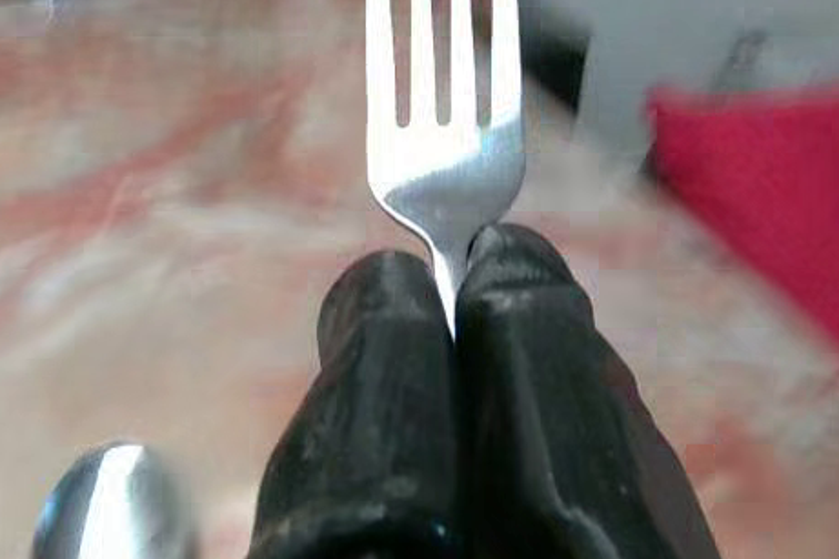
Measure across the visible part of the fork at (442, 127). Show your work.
True size ≈ 2.3 cm
Opposite edges: (369, 129), (524, 126)
Size in pixels = √((524 − 369)² + (129 − 126)²) = 155 px
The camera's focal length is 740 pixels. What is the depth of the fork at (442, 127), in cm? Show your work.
Distance from the camera = focal length × true size ÷ size in pixels = 740 × 2.3 ÷ 155 = 11.0 cm
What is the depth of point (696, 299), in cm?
32.5
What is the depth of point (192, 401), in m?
0.264
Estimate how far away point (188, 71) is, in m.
0.532
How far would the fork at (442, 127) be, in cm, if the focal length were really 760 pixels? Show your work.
Distance from the camera = focal length × true size ÷ size in pixels = 760 × 2.3 ÷ 155 = 11.3 cm
